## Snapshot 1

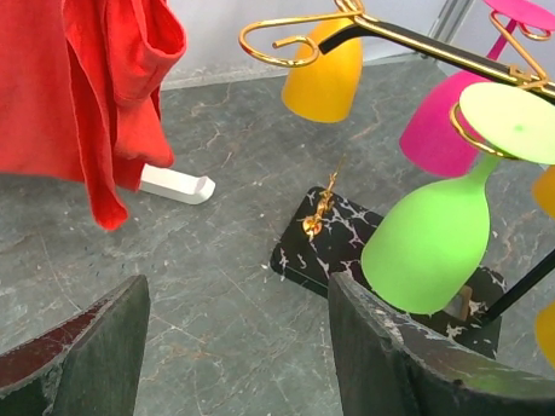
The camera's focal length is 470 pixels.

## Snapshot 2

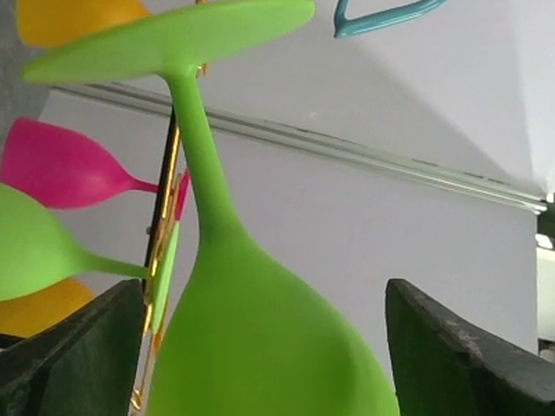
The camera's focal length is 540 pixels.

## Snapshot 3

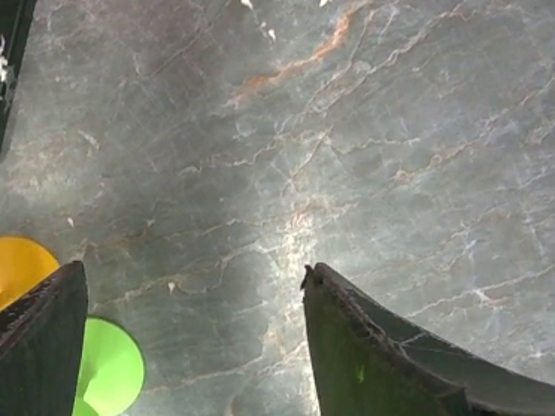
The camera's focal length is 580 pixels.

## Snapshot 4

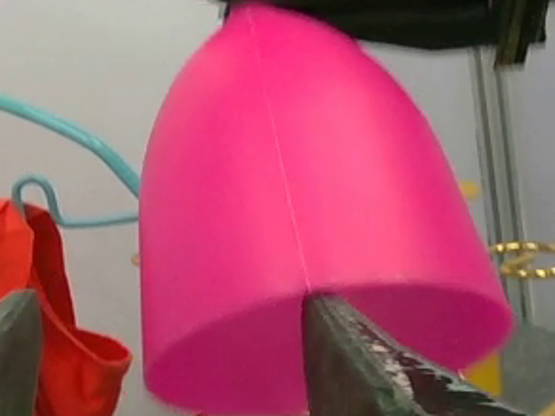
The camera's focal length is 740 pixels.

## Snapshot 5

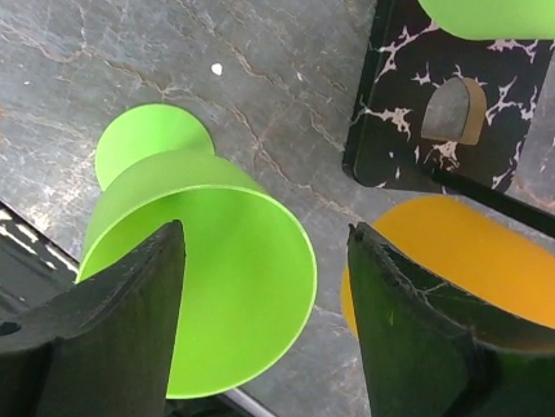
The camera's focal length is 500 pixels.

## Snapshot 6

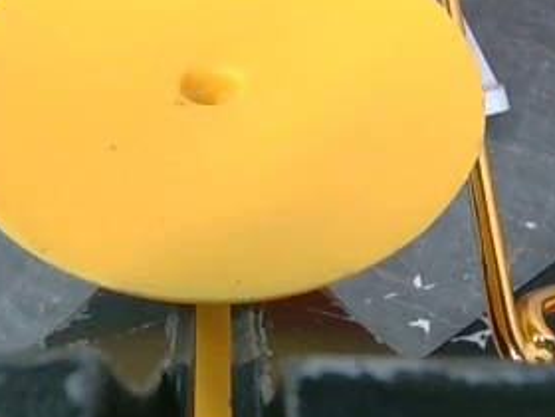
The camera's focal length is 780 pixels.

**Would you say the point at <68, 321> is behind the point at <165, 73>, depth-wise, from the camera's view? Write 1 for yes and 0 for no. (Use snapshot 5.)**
0

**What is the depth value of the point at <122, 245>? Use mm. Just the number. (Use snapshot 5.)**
222

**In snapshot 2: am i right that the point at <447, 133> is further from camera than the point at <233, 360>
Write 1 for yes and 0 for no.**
1

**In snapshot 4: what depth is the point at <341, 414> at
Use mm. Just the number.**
122

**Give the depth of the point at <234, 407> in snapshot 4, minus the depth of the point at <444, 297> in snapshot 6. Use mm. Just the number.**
-270

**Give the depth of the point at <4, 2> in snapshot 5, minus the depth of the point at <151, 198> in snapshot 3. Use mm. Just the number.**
-110

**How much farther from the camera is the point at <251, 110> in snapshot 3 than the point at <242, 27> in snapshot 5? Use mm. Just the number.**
62

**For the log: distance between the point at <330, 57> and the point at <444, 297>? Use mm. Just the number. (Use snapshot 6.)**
344

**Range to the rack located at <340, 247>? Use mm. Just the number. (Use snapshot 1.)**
559

